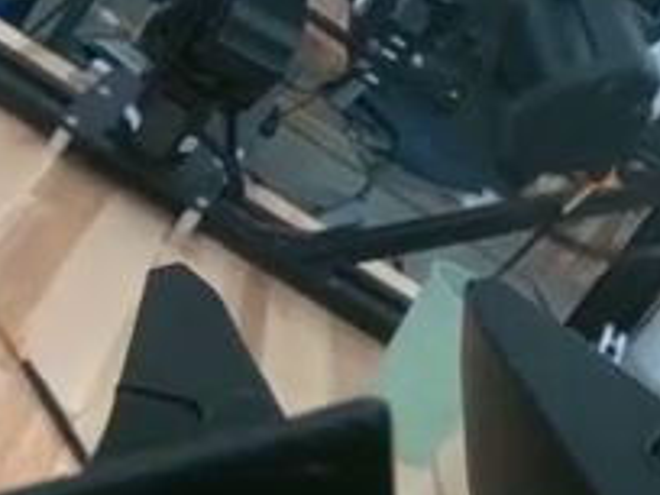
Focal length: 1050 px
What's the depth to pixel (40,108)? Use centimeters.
75.2 cm

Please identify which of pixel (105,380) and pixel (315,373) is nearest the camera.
pixel (105,380)

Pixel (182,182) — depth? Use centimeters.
76.6 cm

